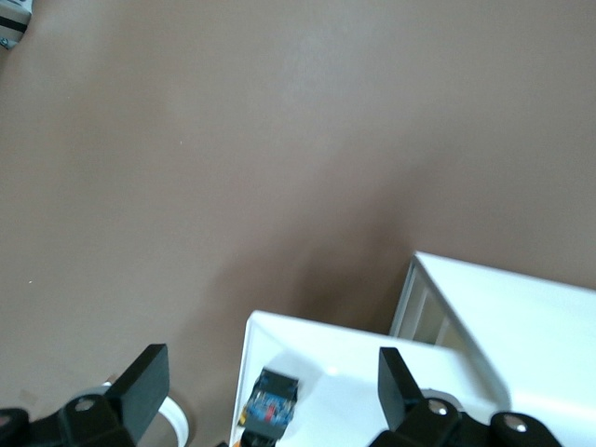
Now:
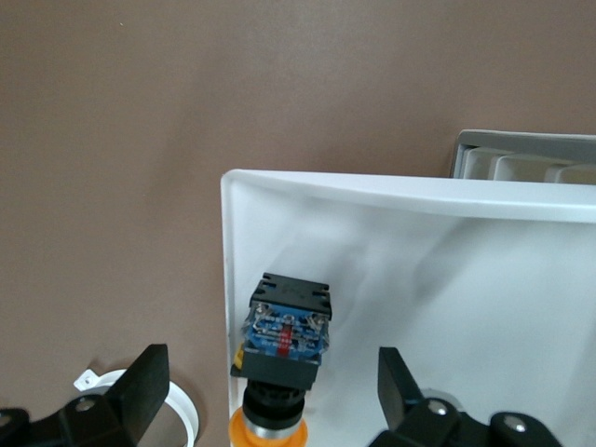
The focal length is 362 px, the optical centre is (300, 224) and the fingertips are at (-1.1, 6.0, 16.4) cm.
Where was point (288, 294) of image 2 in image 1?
[275, 387]
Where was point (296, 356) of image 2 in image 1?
[274, 422]
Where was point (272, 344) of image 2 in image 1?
[263, 413]
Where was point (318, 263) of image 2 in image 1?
[294, 365]
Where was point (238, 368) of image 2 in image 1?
[242, 423]
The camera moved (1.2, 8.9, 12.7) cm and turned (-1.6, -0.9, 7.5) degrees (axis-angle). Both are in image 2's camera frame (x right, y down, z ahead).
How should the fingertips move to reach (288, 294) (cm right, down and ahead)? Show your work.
Match in image 1: (275, 387)
Lens distortion: small
Corrected for the turn = (275, 387) rotated by (1.6, 0.9, -7.5) degrees = (302, 376)
Parallax in y = 376 − 294 = 82 px
Pixels from centre = 376 − 224 = 152 px
Depth = (focal length × move down − pixels from centre × move ahead) / parallax = (362 × 8.9 − 152 × 12.7) / 82 = (3221.8 − 1930.4) / 82 = 1291.4 / 82 = 15.7 cm
Right of the camera = (x − centre x) × depth / focal length = (288 − 300) × 15.7 / 362 = -0.5 cm
Down from the camera = (y − centre y) × depth / focal length = (294 − 224) × 15.7 / 362 = 3.0 cm
From the fingertips = (right, down, depth) − fingertips = (-0.5, 3.0, 15.7) − (-1.1, 6.0, 16.4) = (0.6, -3.0, -0.7) cm
Between the fingers? no
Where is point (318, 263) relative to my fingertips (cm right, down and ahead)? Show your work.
Match in image 1: (294, 365)
Lens distortion: small
Corrected for the turn = (294, 365) rotated by (1.6, 0.9, -7.5) degrees = (317, 353)
Parallax in y = 353 − 263 = 90 px
Pixels from centre = 353 − 224 = 129 px
Depth = (focal length × move down − pixels from centre × move ahead) / parallax = (362 × 8.9 − 129 × 12.7) / 90 = (3221.8 − 1638.3) / 90 = 1583.5 / 90 = 17.6 cm
Right of the camera = (x − centre x) × depth / focal length = (318 − 300) × 17.6 / 362 = 0.9 cm
Down from the camera = (y − centre y) × depth / focal length = (263 − 224) × 17.6 / 362 = 1.9 cm
From the fingertips = (right, down, depth) − fingertips = (0.9, 1.9, 17.6) − (-1.1, 6.0, 16.4) = (2.0, -4.1, 1.2) cm
Between the fingers? no
